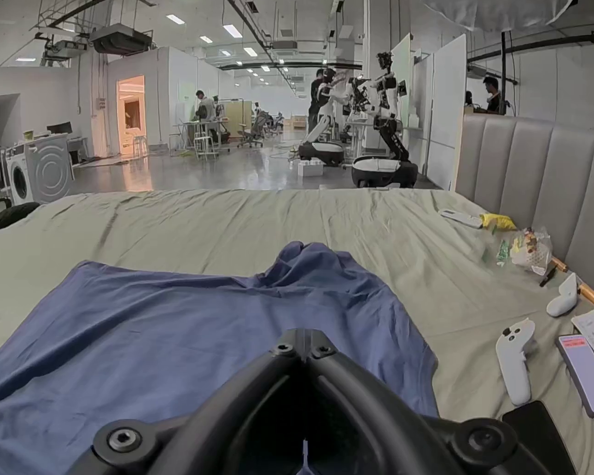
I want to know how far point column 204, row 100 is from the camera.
546 cm.
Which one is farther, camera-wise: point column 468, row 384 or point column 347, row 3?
Looks like point column 347, row 3.
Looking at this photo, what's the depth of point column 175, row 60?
That's 557 cm.
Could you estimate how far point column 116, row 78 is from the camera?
538 cm, roughly.
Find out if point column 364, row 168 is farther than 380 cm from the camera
No
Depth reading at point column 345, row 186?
Around 298 cm.
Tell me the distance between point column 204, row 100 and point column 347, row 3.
Somewhere around 455 cm.
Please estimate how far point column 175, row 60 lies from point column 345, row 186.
Around 631 cm.
